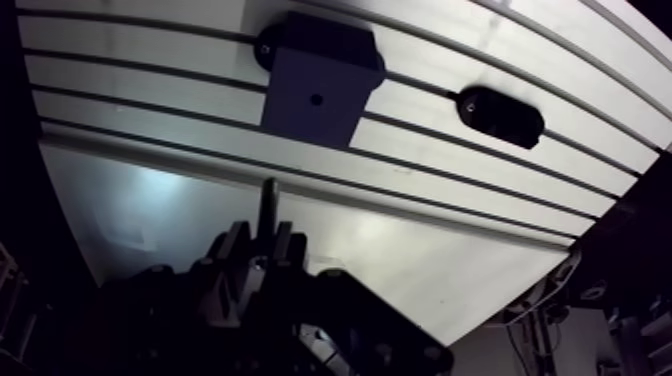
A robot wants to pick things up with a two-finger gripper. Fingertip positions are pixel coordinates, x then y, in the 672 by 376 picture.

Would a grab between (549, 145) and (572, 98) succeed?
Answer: No

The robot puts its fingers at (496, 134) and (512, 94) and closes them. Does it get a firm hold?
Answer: Yes

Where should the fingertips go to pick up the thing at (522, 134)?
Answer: [[494, 141], [514, 86]]

